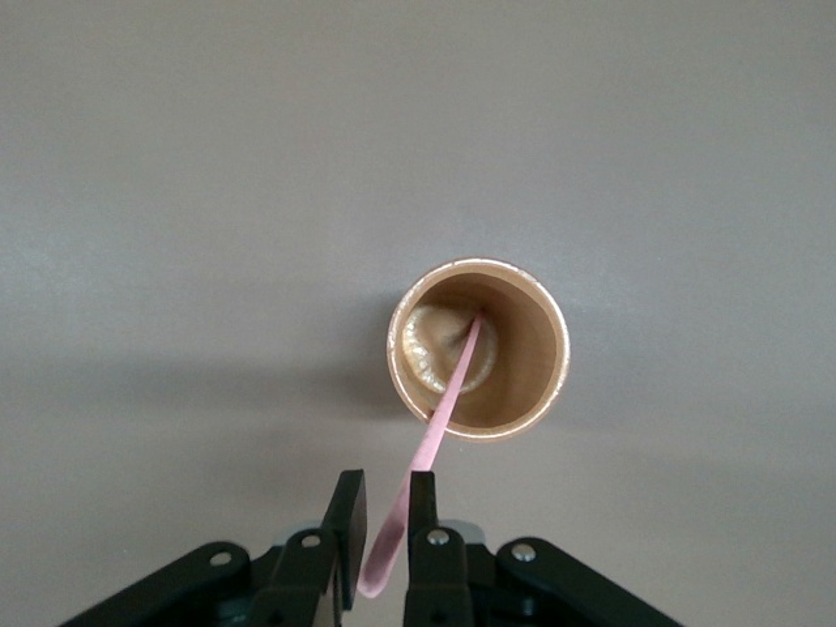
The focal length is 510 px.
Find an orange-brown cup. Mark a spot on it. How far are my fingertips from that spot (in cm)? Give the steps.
Where the fingertips would meet: at (387, 499), depth ≈ 16.4 cm
Orange-brown cup: at (517, 369), depth ≈ 27.5 cm
Ahead = object depth − fingertip depth = 27.5 − 16.4 = 11.1 cm
Right of the fingertips ≈ 6.3 cm
Down from the fingertips ≈ -3.1 cm
Distance = √(ahead² + right² + down²) = √(11.1² + 6.3² + (-3.1)²) = 13.1 cm
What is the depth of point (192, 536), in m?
0.33
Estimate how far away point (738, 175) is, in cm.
35.3
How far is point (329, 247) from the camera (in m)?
0.34
